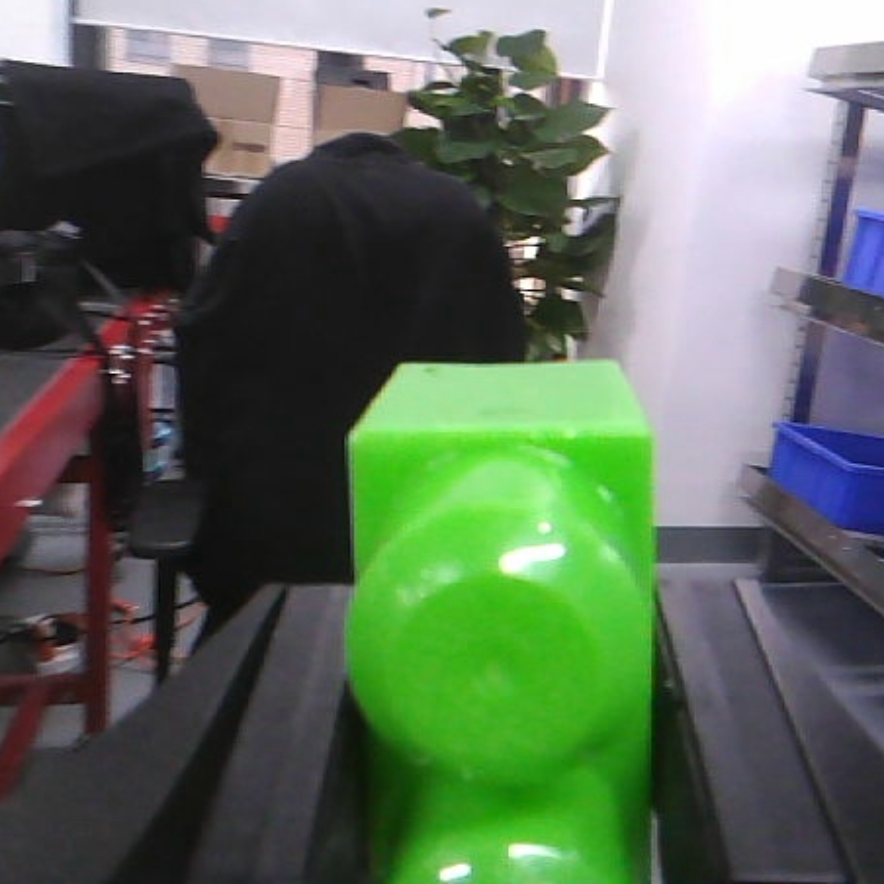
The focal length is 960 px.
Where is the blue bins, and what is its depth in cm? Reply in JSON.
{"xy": [867, 476], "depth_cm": 219.7}
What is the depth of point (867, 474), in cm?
219.5
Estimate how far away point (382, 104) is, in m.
2.83
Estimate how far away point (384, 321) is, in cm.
133.3
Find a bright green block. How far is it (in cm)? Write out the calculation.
Pixel: (499, 534)
Opposite edges: (347, 622), (654, 622)
Size in pixels = 654 - 347 = 307 px
True size ~ 2.7 cm
Depth = focal length * true size / size in pixels = 960 * 2.7 / 307 = 8.4 cm
